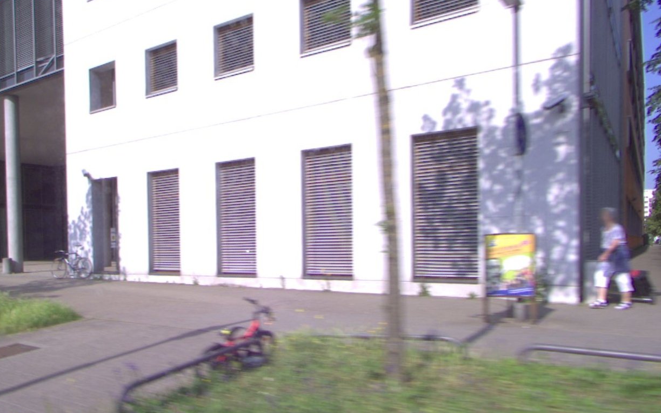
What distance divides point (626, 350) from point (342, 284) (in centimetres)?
634

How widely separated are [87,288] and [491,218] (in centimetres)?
1027

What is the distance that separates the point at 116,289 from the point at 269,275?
419 centimetres

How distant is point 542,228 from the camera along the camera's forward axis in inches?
399

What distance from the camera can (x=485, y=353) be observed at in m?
6.14

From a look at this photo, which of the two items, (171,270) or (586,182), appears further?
(171,270)

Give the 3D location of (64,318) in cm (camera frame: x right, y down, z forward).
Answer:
(-446, 179, 832)

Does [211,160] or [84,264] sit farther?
[84,264]

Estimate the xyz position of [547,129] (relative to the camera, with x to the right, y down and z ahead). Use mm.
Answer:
(3819, -1289, 10199)

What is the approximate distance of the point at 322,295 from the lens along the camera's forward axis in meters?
11.8

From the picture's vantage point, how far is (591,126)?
11091 millimetres

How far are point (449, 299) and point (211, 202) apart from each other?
6682 mm

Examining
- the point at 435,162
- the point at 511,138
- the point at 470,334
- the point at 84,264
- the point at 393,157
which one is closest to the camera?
the point at 393,157

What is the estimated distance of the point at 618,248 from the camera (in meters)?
9.15

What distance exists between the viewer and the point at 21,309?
27.0 feet

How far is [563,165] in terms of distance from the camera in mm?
10040

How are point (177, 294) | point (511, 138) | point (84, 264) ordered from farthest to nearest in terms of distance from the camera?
point (84, 264), point (177, 294), point (511, 138)

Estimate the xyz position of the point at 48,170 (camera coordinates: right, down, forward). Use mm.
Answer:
(-21496, -2710, 38654)

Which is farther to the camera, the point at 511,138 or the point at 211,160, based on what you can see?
the point at 211,160

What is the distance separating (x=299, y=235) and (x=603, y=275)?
20.3ft

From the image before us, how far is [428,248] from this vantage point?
11.4m

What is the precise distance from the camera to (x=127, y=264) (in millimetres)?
15644

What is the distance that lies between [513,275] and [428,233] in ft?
12.4
